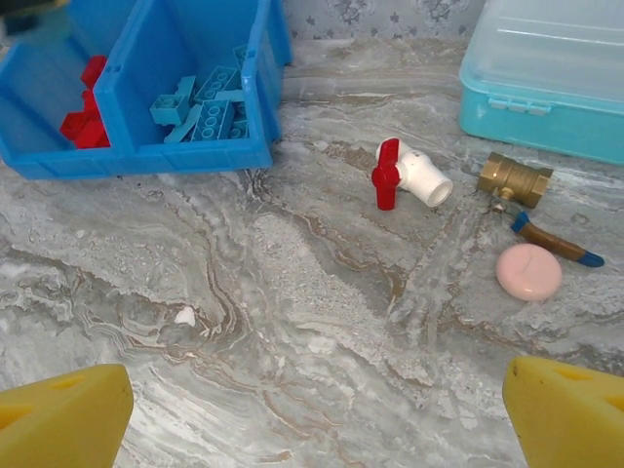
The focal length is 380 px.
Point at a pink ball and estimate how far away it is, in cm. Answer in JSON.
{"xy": [528, 271], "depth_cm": 30.8}
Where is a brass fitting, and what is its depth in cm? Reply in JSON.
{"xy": [514, 178], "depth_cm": 33.8}
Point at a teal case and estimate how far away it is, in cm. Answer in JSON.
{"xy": [556, 78], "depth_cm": 31.1}
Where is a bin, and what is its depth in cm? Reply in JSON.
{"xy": [146, 156], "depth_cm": 39.8}
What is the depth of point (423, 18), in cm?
49.6
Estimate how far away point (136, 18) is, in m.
0.422
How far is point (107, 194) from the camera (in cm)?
45.4
